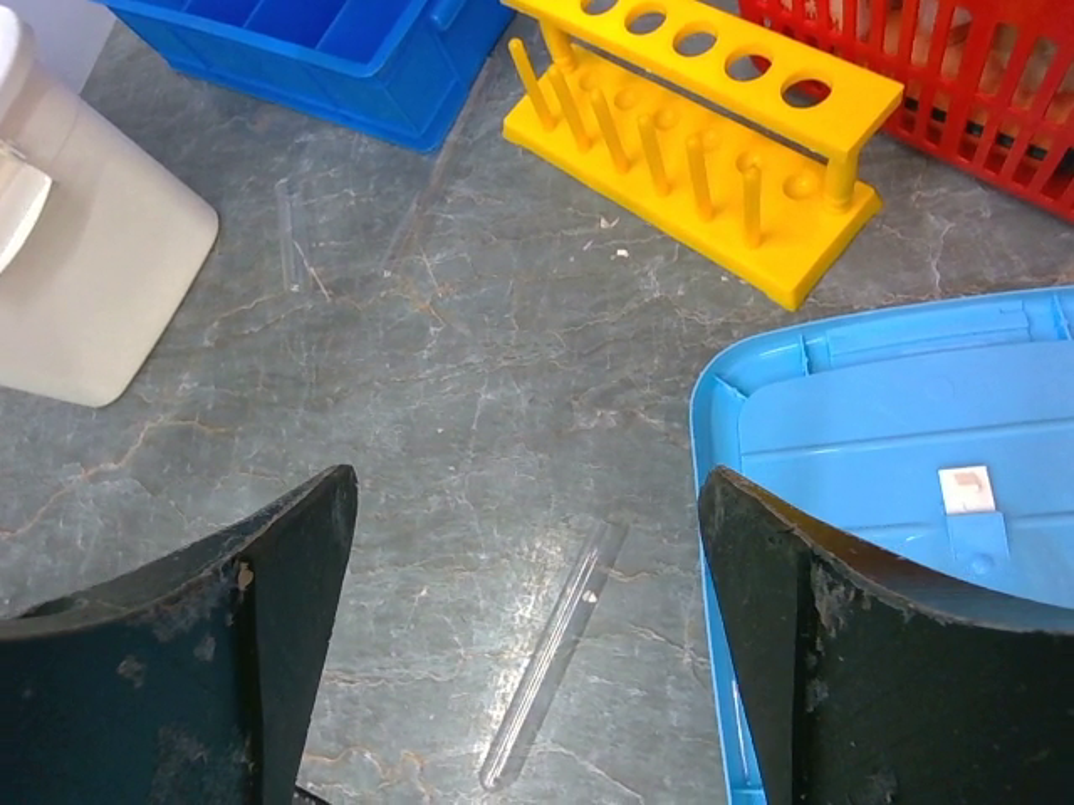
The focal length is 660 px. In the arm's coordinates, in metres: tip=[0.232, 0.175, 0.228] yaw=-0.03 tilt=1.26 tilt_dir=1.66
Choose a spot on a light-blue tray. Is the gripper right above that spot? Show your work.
Light-blue tray: at (844, 411)
Spot straight below the gripper: (672, 570)
Offset right in the image ≈ 0.093 m
Offset up in the image ≈ 0.072 m
Image right, in the arm's axes = (cos(yaw), sin(yaw)) = (cos(-0.03), sin(-0.03)) = (1.000, -0.030)
Image up, in the arm's axes = (-sin(yaw), cos(yaw)) = (0.030, 1.000)
Move = offset right · image right + offset up · image up = 0.093 · (1.000, -0.030) + 0.072 · (0.030, 1.000) = (0.095, 0.069) m
Goal = tip + move = (0.232, 0.175) + (0.095, 0.069) = (0.327, 0.244) m
Distance to move = √(0.095² + 0.069²) = 0.117 m
Lined up (within 0.02 m)? 0.117 ≥ 0.02, so no
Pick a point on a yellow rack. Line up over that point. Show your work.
Yellow rack: at (576, 108)
Spot straight below the gripper: (672, 570)
Offset right in the image ≈ -0.029 m
Offset up in the image ≈ 0.272 m
Image right, in the arm's axes = (cos(yaw), sin(yaw)) = (cos(-0.03), sin(-0.03)) = (1.000, -0.030)
Image up, in the arm's axes = (-sin(yaw), cos(yaw)) = (0.030, 1.000)
Move = offset right · image right + offset up · image up = -0.029 · (1.000, -0.030) + 0.272 · (0.030, 1.000) = (-0.021, 0.273) m
Goal = tip + move = (0.232, 0.175) + (-0.021, 0.273) = (0.211, 0.448) m
Distance to move = √((-0.021)² + 0.273²) = 0.274 m
Lined up before moving (within 0.02 m)? 0.274 ≥ 0.02, so no
